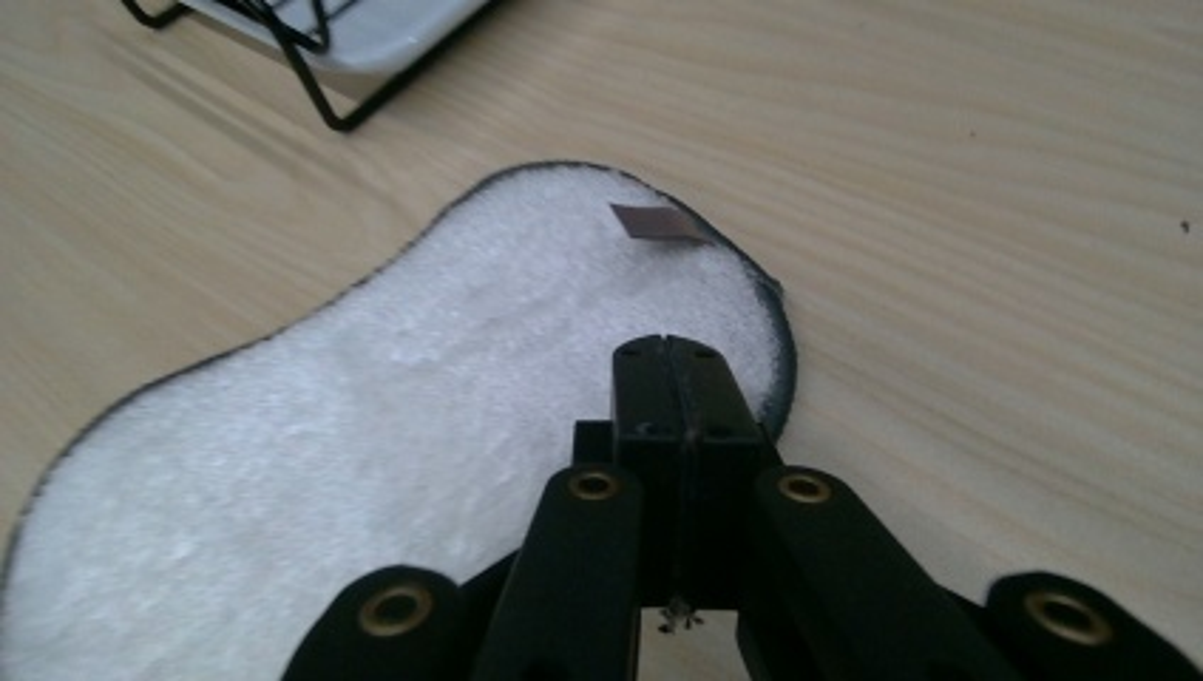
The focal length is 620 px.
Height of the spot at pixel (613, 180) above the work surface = 0.0 cm
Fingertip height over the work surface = 3.1 cm
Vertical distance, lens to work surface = 13.3 cm
